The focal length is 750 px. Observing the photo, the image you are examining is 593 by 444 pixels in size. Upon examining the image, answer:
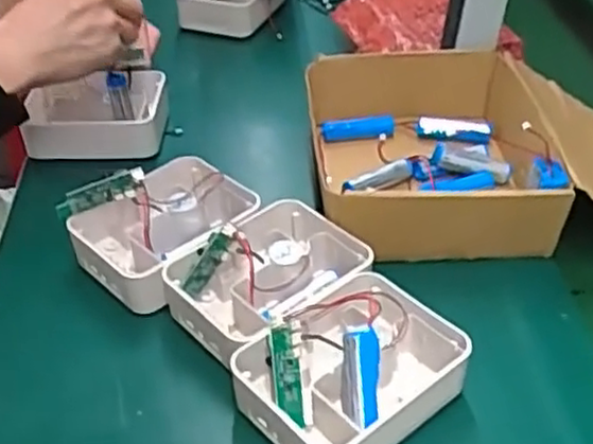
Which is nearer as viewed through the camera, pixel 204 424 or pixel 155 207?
pixel 204 424

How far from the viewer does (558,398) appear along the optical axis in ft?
1.570

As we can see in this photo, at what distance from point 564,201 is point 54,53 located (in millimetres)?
396

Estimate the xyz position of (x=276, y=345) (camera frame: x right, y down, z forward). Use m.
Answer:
(-0.013, 0.078, 0.463)

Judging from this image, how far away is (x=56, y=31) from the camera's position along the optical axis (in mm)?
574

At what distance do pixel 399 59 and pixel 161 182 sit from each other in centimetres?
25.7

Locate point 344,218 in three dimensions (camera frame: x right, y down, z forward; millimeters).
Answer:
(36, -2, 567)

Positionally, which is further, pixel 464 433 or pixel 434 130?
pixel 434 130

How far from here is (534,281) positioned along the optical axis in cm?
56.7

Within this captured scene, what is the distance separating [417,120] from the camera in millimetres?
716

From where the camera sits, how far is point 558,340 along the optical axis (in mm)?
514

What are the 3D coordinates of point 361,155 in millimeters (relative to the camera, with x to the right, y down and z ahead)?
(60, -62, 706)

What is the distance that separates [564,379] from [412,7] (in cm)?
49.1

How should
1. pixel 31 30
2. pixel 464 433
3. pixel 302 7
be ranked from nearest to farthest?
pixel 464 433
pixel 31 30
pixel 302 7

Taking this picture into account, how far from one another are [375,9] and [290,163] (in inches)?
9.05

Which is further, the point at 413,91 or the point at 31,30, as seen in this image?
the point at 413,91

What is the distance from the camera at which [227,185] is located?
1.947 feet

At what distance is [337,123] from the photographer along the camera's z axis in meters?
0.711

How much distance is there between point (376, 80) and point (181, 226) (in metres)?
0.248

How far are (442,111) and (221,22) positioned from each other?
12.32 inches

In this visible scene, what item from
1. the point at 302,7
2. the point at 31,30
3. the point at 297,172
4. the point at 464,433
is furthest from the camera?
the point at 302,7

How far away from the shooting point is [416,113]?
2.411 ft

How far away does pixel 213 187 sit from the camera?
590 mm
